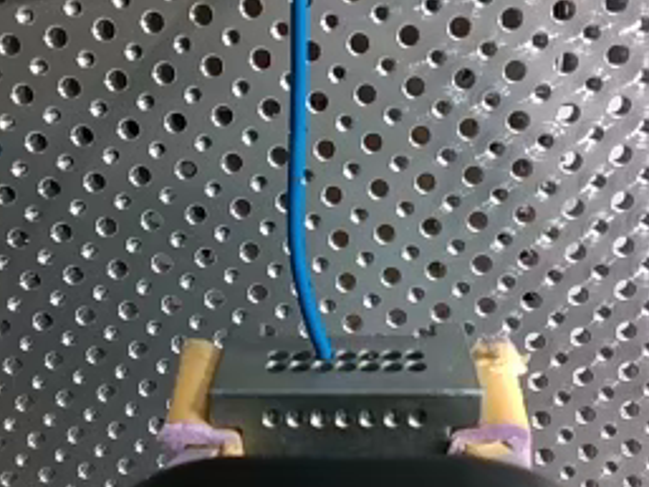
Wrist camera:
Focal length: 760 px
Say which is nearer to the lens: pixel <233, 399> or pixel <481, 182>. Pixel <233, 399>
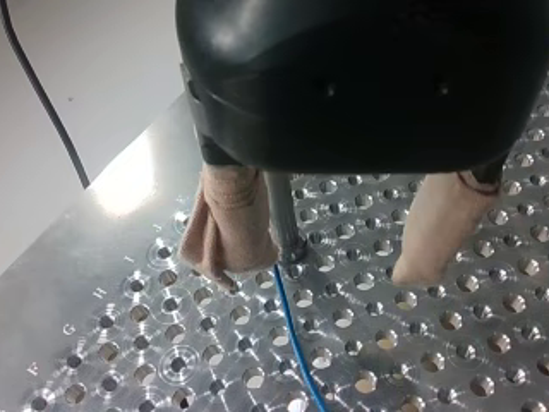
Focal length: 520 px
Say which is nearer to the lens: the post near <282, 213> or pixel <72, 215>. The post near <282, 213>
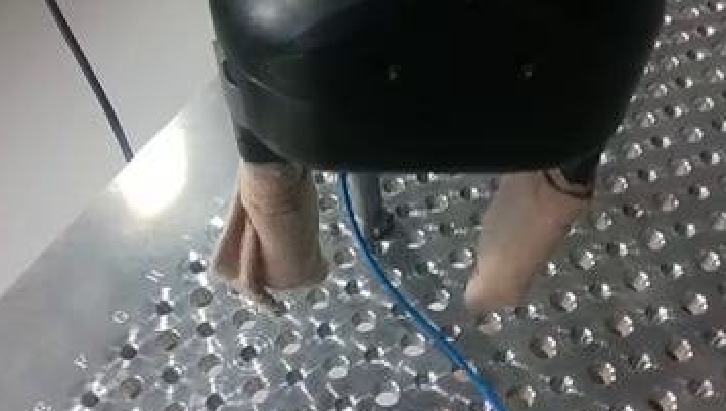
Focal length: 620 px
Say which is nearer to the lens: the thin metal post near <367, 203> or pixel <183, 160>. The thin metal post near <367, 203>
